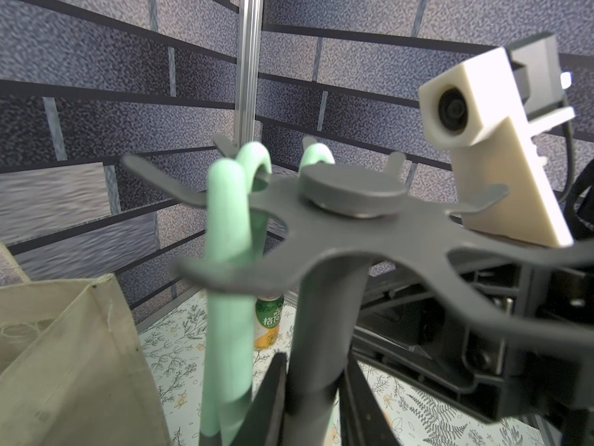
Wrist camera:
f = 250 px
Prompt: Identify whichever of the surface at (485, 118) and the bag located at (46, 348) lies farther from the camera. Reply in plain English.
Response: It would be the bag located at (46, 348).

Prompt: The surface at (266, 158) — depth? Answer in inches. Roughly is fine. Reply in plain English.
Response: Somewhere near 3 inches.

Prompt: I need to know if the surface at (77, 203) is closer than 9 inches to the camera.
Response: No

Prompt: How far do you reckon the surface at (266, 158) is from the bag located at (46, 348)? Answer in inches. Roughly is fine. Reply in plain English.
Response: approx 6 inches

Prompt: Which is farther out, the surface at (43, 294) or the surface at (409, 14)? Reply in plain English.
Response: The surface at (409, 14) is more distant.

